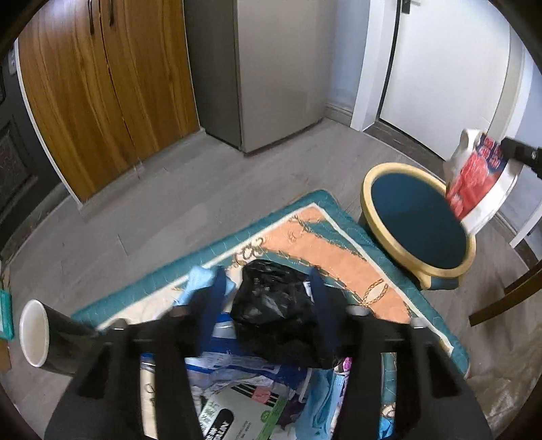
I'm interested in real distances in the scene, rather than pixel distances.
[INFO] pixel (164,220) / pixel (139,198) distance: 7.2 inches
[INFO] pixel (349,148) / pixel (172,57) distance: 33.3 inches
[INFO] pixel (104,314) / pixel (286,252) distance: 11.2 inches
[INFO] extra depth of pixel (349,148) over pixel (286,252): 23.7 inches
